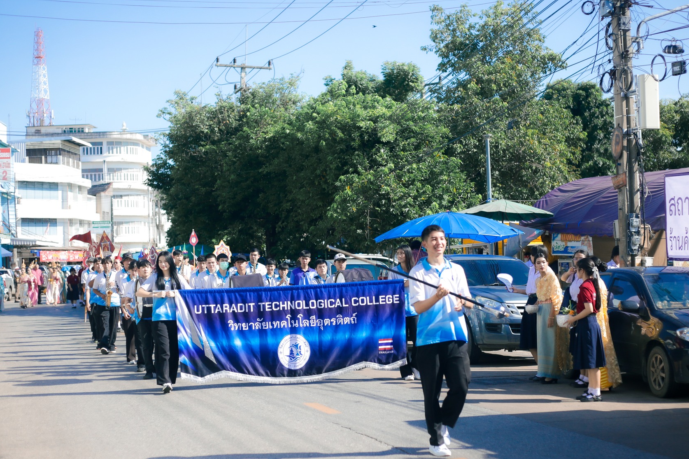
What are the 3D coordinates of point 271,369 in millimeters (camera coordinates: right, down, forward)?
(-1030, 1977, 10666)

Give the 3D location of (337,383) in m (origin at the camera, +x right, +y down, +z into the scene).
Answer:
(-0.10, 2.23, 10.92)

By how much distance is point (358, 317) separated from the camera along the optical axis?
10996 mm

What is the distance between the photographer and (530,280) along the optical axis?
11847 millimetres

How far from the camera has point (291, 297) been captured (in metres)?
10.8

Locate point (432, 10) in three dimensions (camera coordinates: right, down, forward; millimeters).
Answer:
(4087, -10127, 34820)

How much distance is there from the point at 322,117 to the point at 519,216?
10.1 meters

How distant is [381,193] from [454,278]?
1863 cm

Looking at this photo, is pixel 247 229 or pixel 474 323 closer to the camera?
pixel 474 323

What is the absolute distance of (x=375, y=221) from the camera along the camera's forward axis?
84.1 ft

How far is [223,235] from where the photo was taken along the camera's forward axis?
38245 mm

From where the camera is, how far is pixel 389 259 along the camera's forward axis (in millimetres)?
16921

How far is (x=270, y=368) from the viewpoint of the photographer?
10.7 metres

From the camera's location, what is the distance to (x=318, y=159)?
28.3 meters

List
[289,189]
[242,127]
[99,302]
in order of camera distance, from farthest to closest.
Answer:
[242,127] > [289,189] > [99,302]

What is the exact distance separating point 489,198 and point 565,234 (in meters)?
5.40

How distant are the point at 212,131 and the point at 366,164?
1453cm

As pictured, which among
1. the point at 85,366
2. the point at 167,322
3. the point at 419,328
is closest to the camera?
the point at 419,328

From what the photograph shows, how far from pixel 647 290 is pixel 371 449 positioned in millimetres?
4844

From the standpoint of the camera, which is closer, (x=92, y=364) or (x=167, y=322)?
(x=167, y=322)

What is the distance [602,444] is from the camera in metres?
6.72

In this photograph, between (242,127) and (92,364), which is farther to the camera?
(242,127)

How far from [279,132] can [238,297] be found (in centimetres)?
2348
